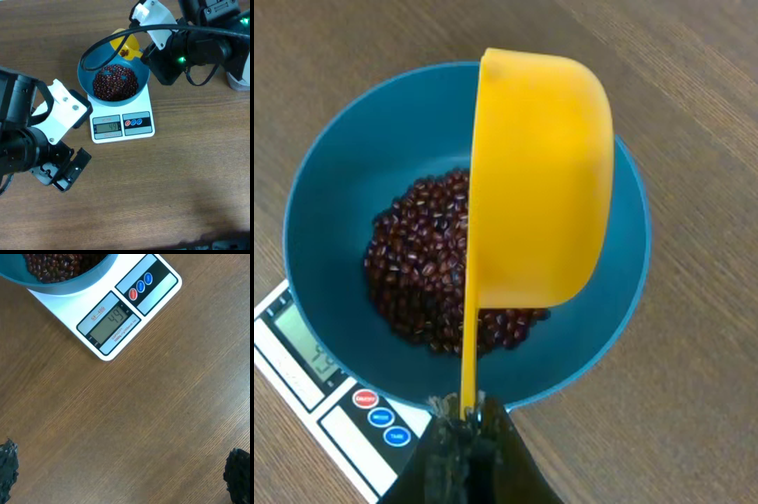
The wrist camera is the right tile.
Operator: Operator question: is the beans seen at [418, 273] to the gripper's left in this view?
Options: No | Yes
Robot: Yes
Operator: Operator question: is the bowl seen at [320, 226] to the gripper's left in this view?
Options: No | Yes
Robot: Yes
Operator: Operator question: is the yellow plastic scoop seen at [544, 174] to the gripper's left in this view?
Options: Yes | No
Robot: No
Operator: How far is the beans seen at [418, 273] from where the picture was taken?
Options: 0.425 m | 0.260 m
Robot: 0.260 m
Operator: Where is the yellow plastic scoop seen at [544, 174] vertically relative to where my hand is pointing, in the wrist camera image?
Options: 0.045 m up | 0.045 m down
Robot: 0.045 m up
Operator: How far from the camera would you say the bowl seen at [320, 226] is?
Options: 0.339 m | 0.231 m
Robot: 0.231 m
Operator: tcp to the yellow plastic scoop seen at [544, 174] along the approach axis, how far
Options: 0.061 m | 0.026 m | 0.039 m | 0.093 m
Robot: 0.026 m
